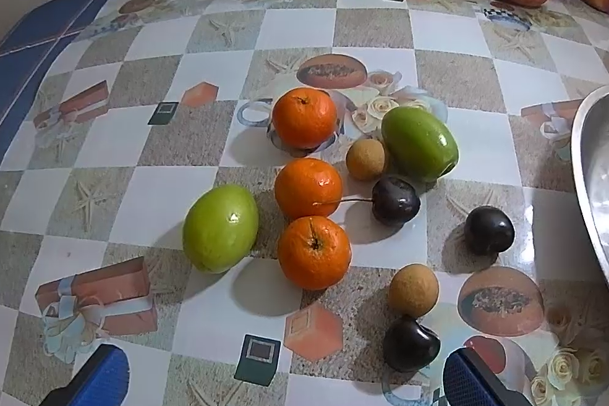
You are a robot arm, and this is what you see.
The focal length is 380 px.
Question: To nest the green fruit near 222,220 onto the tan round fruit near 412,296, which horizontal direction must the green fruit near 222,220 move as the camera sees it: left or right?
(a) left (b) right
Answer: b

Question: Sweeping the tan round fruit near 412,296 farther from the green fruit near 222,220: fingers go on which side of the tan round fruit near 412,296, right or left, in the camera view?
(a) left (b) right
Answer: a

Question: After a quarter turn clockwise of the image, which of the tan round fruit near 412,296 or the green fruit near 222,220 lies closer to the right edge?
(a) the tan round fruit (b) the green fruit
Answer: b

